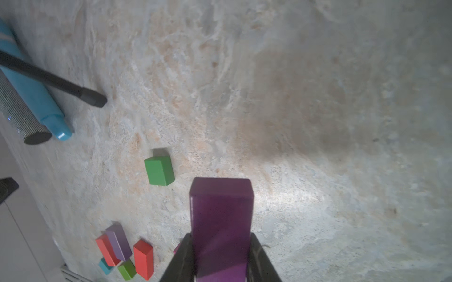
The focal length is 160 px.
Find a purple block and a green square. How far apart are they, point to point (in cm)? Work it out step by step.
Purple block: at (221, 207), depth ≈ 7.5 cm
Green square: at (158, 171), depth ≈ 19.3 cm
Gap in the image plane ≈ 7.5 cm
Depth gap = 19.3 - 7.5 = 11.8 cm
Distance = sqrt(gap in the image plane^2 + depth gap^2) = sqrt(7.5^2 + 11.8^2) = 14.0 cm
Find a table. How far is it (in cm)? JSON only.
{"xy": [342, 122], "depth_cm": 11.3}
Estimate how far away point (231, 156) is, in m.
0.160
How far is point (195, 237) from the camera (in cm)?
8.1
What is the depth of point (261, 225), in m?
0.165
